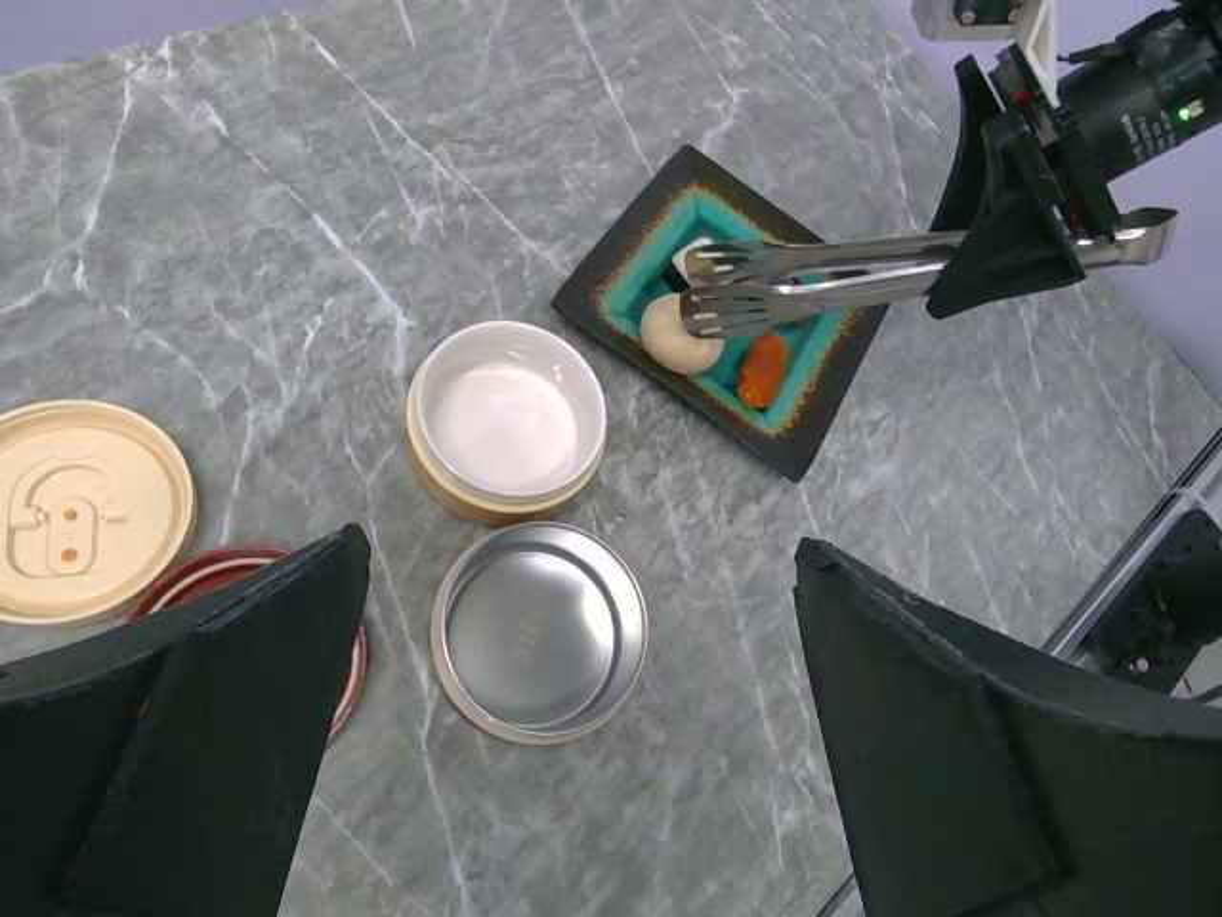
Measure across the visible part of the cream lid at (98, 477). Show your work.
Actual size: about 11.4 cm
Edge pixels: (98, 402), (98, 616)
Size in the image = 616 - 402 = 214 px
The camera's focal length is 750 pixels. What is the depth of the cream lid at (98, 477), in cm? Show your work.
Depth = focal length * actual size / size in the image = 750 * 11.4 / 214 = 40.0 cm
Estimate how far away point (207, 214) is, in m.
0.47
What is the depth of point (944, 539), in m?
0.55
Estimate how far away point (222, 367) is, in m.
0.44
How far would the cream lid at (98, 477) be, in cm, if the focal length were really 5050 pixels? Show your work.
Depth = focal length * actual size / size in the image = 5050 * 11.4 / 214 = 269.0 cm
